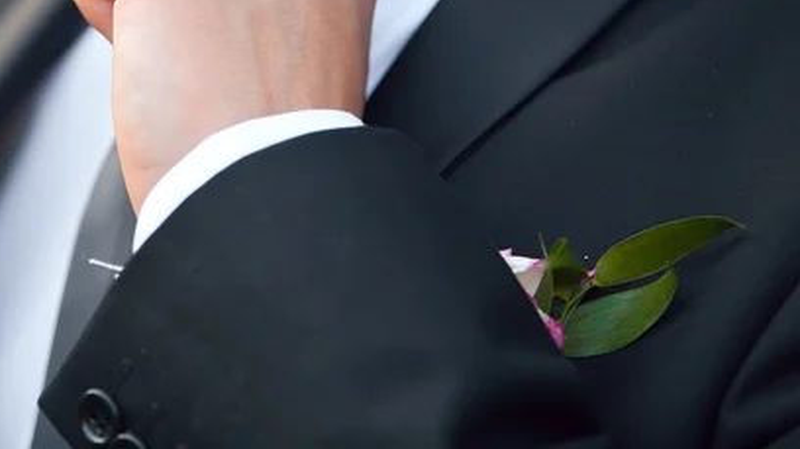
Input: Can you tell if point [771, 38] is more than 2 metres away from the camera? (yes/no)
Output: no
